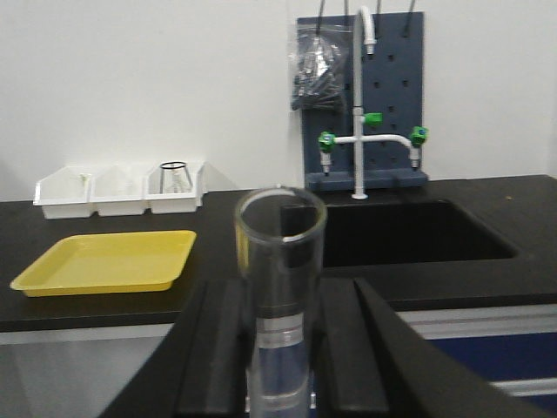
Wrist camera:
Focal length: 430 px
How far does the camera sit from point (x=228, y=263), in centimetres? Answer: 95.3 centimetres
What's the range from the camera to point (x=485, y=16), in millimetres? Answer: 1350 millimetres
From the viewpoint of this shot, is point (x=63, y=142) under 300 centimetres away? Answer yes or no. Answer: yes
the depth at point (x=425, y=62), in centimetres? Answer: 138.4 centimetres
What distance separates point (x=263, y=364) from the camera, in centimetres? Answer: 10.9 centimetres
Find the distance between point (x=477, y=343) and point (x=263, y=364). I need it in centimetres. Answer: 86.9 centimetres
